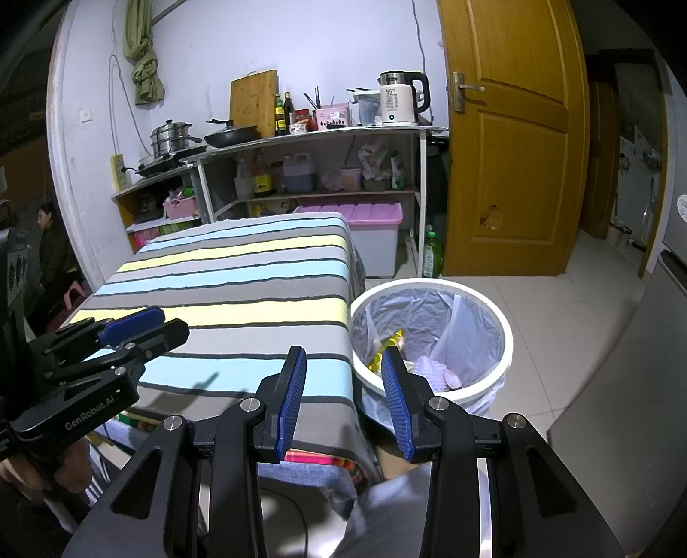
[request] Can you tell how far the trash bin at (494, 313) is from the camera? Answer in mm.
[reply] roughly 349 millimetres
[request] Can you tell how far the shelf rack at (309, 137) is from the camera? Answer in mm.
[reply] roughly 964 millimetres
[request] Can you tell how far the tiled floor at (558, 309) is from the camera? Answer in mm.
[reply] roughly 974 millimetres
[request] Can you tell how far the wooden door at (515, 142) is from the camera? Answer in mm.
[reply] roughly 845 millimetres
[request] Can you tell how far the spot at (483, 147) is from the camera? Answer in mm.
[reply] roughly 892 millimetres
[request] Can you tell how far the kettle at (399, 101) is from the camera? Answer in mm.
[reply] roughly 785 millimetres
